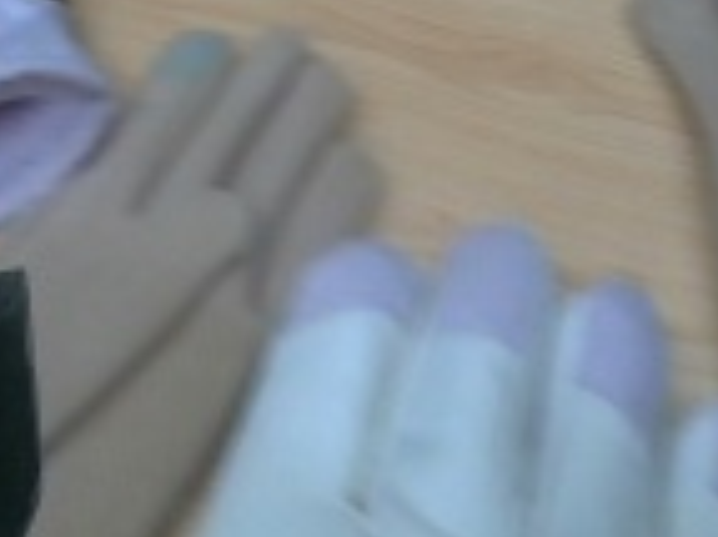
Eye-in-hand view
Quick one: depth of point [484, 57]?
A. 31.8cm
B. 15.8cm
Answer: A
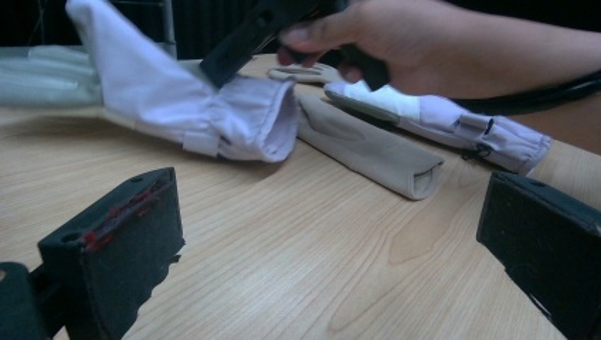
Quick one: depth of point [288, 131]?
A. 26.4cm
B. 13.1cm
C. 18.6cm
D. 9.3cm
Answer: A
